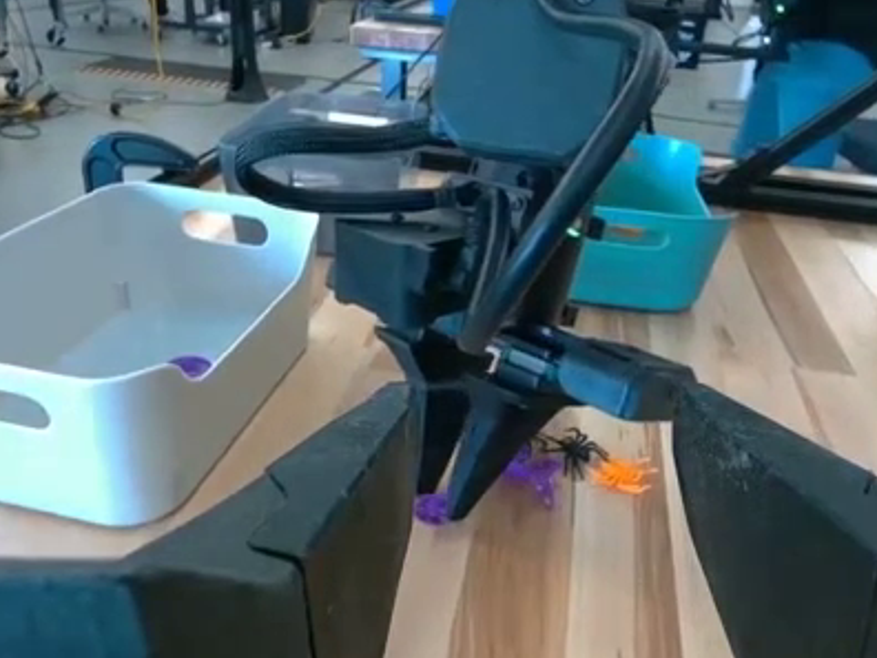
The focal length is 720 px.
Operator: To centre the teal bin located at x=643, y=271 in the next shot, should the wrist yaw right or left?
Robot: Right.
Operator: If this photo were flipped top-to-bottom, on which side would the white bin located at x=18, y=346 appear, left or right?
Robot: Left.
